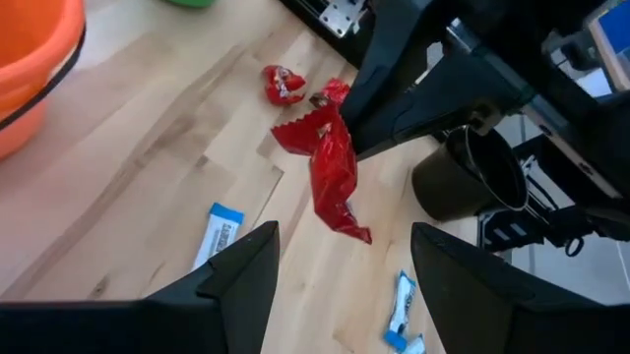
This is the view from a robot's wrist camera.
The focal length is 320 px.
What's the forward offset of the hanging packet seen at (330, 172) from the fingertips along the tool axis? 2.0 cm
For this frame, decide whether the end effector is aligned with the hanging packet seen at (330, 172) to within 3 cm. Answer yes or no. Yes
